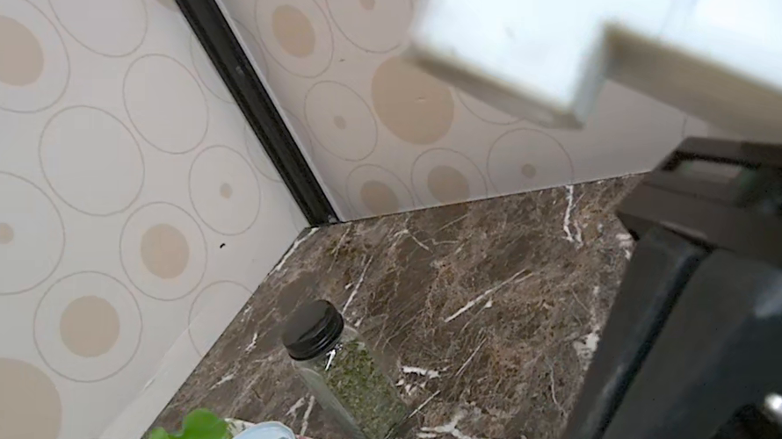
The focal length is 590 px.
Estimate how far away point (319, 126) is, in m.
0.770
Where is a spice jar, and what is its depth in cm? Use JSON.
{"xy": [351, 376], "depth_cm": 41.0}
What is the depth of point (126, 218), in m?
0.630
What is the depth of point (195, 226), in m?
0.699
